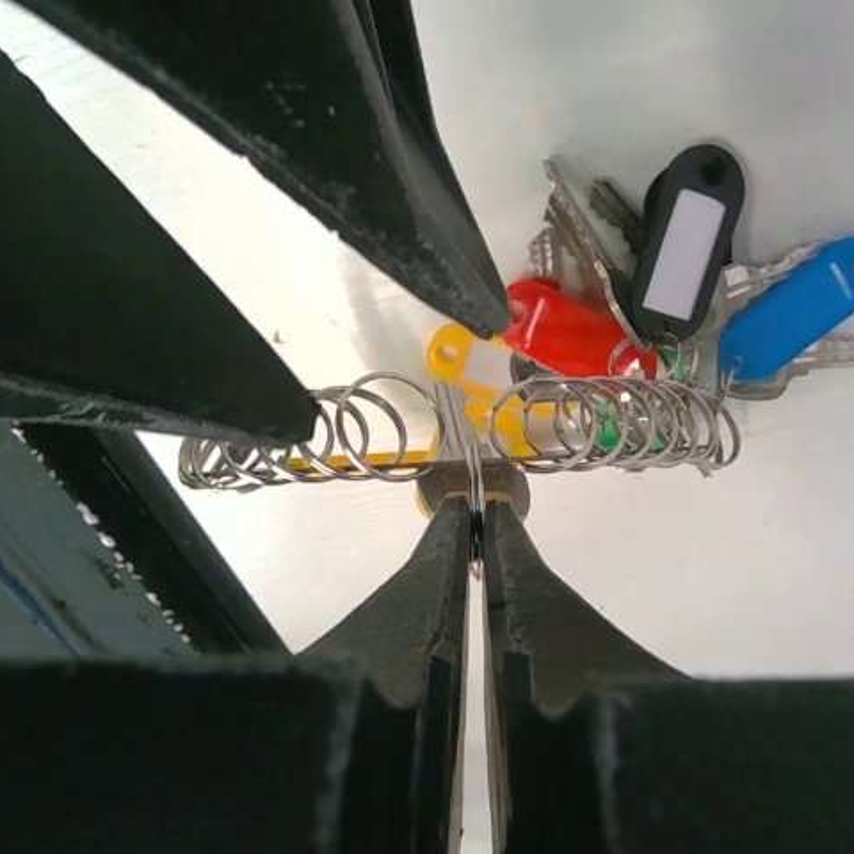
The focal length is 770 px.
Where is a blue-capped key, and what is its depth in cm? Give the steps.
Pixel: (826, 289)
Endpoints: (780, 282), (823, 337)
Size in the image = sqrt((823 - 780)^2 + (337 - 282)^2) = 70 px
Real size: about 1.9 cm
Distance from the camera = focal length * real size / size in the image = 770 * 1.9 / 70 = 20.9 cm
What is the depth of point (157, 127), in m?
0.199
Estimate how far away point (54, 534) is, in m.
0.301
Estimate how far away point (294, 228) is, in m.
0.212
